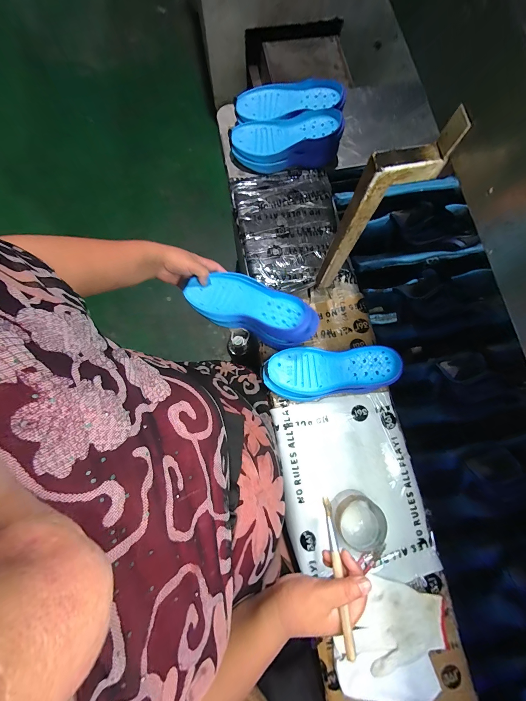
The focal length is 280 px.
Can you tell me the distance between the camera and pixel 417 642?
0.477m

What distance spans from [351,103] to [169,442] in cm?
92.8

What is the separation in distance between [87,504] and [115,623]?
0.077 m

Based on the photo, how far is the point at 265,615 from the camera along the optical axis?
0.323 m

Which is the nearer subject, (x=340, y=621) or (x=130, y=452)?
(x=130, y=452)

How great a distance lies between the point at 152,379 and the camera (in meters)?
0.255

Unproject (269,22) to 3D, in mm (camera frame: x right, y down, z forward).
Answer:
(29, -1344, 1138)

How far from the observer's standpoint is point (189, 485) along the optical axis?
0.239 metres

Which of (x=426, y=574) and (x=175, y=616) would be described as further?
(x=426, y=574)

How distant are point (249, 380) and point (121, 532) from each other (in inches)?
16.46

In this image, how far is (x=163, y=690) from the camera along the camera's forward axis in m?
0.190

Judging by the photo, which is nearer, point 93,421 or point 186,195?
point 93,421

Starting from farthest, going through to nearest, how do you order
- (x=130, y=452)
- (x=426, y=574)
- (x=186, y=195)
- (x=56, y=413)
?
(x=186, y=195) > (x=426, y=574) > (x=130, y=452) > (x=56, y=413)

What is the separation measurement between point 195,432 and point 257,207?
57.3 cm

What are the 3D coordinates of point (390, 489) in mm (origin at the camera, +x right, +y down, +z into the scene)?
(248, 269, 538)

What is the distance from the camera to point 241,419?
0.411m

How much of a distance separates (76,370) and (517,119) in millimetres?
437

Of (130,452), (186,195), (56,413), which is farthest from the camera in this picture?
(186,195)

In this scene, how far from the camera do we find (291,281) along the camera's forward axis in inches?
24.18

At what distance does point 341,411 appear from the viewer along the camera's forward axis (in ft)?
1.837

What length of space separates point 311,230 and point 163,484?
602 millimetres

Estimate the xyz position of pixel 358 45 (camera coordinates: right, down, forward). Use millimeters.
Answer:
(437, -1395, 1272)

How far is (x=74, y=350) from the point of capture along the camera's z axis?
20.0cm
